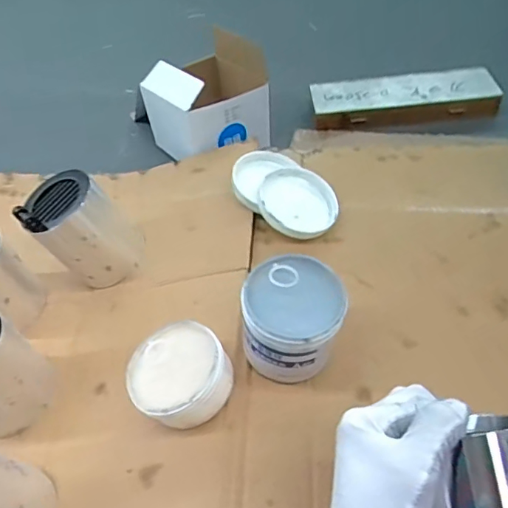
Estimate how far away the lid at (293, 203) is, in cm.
57.0
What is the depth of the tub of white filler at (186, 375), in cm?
44.2
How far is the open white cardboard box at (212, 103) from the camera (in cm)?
73.8
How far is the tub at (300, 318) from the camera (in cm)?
44.3
